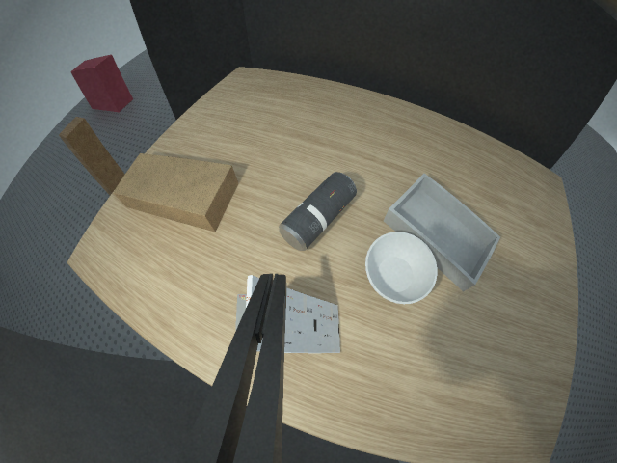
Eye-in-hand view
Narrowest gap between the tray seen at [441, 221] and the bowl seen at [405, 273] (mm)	7 millimeters
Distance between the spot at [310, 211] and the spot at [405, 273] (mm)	170 millimeters
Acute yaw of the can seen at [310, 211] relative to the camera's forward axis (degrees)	41°
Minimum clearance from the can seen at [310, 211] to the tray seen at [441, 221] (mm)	58 millimeters
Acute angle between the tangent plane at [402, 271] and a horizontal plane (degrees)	0°
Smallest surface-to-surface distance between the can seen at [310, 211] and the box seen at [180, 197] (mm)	108 millimeters
